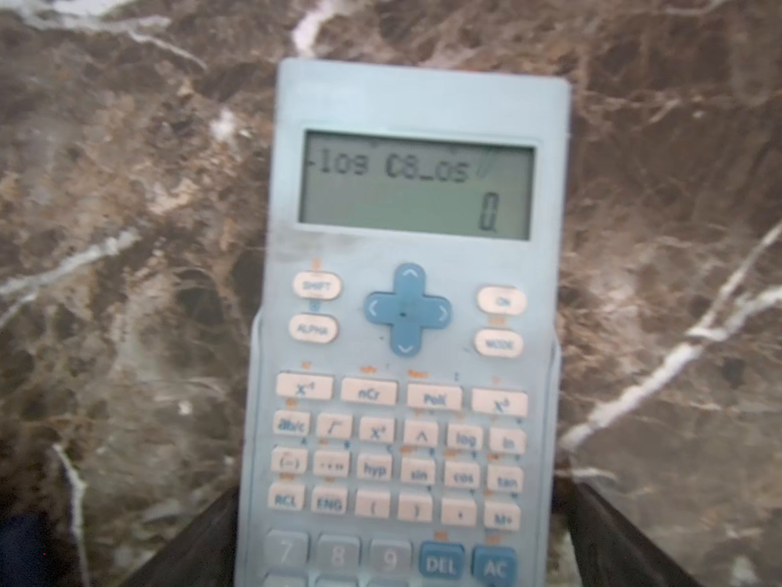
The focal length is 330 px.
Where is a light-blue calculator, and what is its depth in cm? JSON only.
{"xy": [399, 467], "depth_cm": 8.2}
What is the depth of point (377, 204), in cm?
8.4
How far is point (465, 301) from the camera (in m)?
0.084
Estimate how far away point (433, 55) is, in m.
0.101
